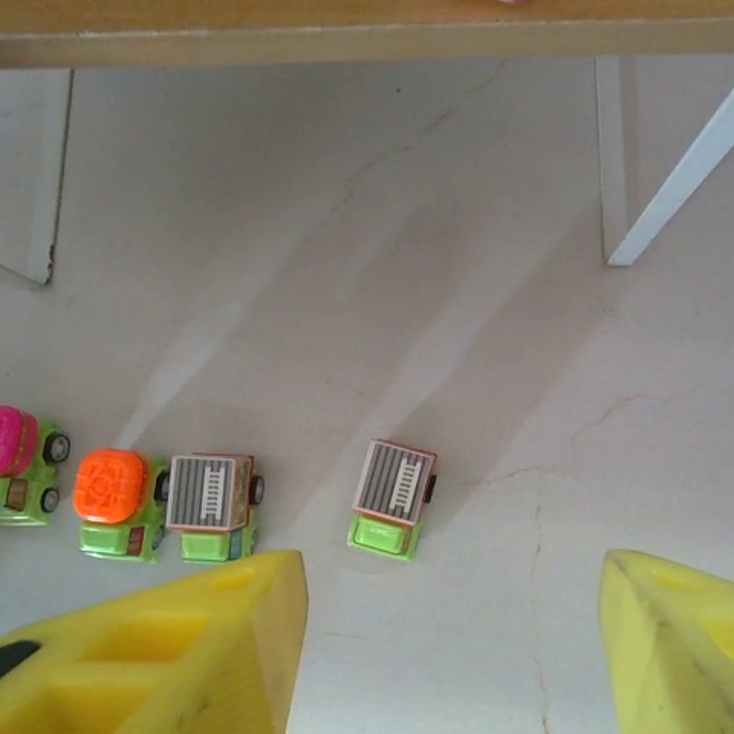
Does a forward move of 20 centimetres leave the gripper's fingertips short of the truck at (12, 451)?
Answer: no
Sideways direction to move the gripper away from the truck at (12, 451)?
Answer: right
